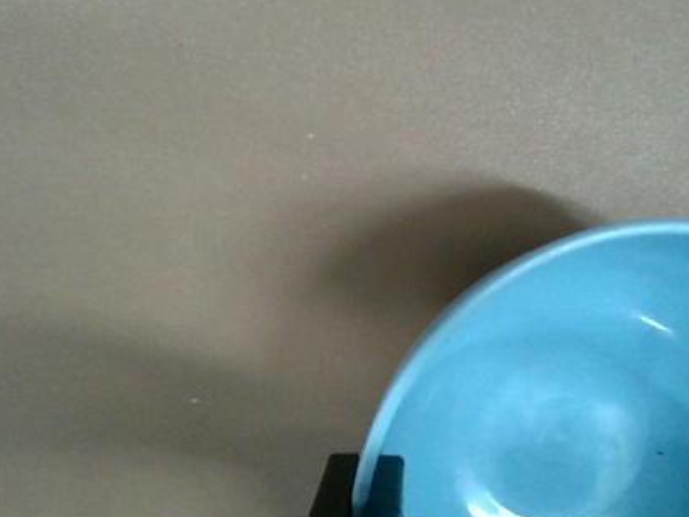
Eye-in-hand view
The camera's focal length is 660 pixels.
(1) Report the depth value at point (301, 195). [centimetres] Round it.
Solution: about 17 centimetres
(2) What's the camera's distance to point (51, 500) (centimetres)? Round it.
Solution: about 19 centimetres
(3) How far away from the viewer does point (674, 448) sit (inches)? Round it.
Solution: about 7 inches
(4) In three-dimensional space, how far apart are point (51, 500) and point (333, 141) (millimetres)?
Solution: about 125 millimetres
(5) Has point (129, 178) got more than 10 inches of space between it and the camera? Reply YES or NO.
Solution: NO
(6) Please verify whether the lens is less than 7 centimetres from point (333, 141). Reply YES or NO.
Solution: NO
